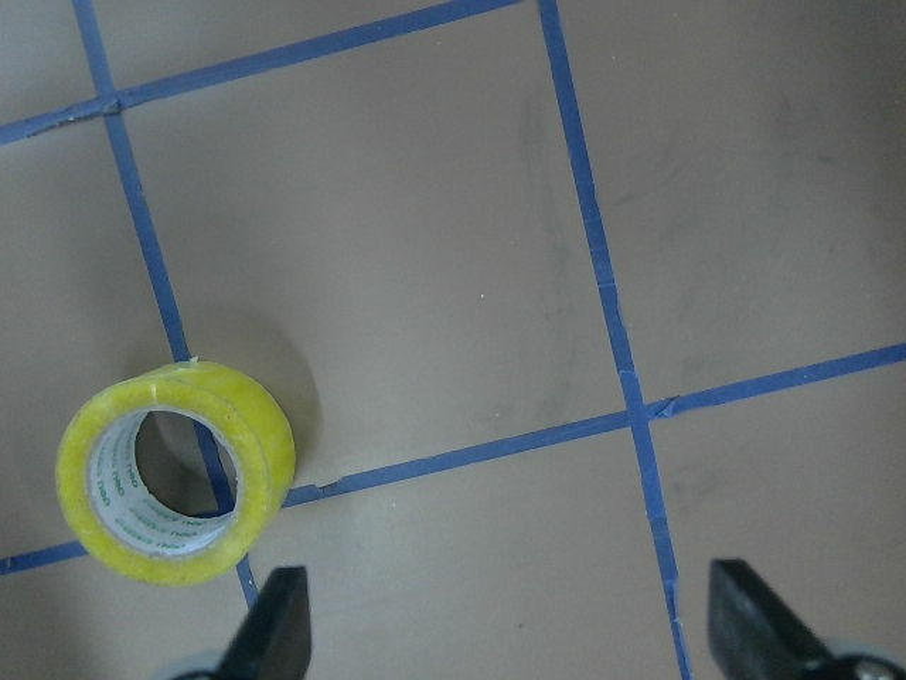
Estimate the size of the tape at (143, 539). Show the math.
Physical size ≈ 12.1 cm
Opposite edges: (103, 561), (243, 374)
Size in pixels = sqrt((243 - 103)^2 + (561 - 374)^2) = 234 px
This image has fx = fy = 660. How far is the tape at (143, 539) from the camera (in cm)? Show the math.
Depth = focal length * physical size / size in pixels = 660 * 12.1 / 234 = 34.1 cm
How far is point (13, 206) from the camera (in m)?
0.37
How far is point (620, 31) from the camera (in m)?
0.35
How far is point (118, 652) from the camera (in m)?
0.41
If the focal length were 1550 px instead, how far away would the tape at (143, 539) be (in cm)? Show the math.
Depth = focal length * physical size / size in pixels = 1550 * 12.1 / 234 = 80.1 cm
